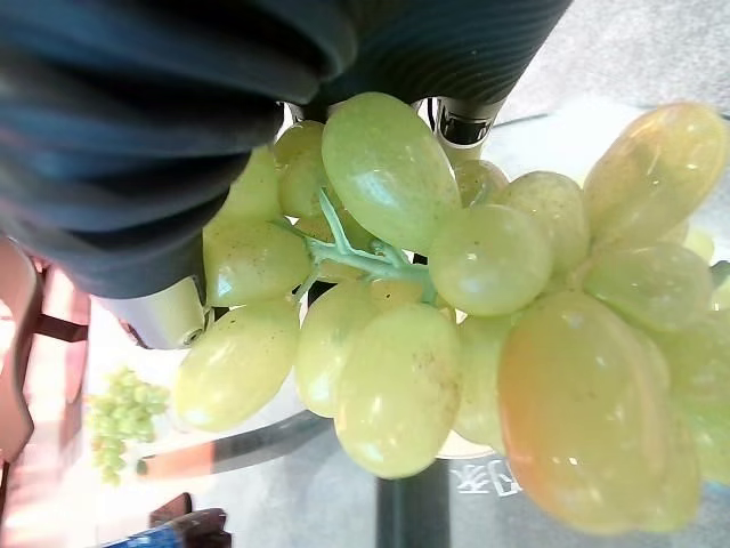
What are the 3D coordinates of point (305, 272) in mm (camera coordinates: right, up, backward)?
(-11, 5, -93)

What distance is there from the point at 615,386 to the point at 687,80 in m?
0.817

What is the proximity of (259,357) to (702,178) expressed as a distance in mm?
98

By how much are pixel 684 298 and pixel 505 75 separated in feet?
0.193

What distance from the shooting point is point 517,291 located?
70 millimetres

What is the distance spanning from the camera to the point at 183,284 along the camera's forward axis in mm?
75

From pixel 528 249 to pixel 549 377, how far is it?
24 millimetres

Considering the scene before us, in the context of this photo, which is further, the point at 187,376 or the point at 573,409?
the point at 187,376

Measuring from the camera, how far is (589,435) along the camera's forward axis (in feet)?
0.204

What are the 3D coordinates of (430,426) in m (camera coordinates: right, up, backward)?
(0.017, -0.028, -0.073)

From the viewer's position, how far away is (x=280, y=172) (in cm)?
9.1

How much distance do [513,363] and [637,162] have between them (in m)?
0.047

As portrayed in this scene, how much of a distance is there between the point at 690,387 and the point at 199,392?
0.103 meters

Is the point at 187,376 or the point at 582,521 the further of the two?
the point at 187,376

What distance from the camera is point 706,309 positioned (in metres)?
0.068

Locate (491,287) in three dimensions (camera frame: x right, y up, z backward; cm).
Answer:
(2.7, 0.1, -6.9)

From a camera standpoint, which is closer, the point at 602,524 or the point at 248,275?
the point at 602,524

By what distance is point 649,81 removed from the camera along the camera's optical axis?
24.42 inches

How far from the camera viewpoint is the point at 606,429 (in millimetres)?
61

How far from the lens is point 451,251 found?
2.84 inches

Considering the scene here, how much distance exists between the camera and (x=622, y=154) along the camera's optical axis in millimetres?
76
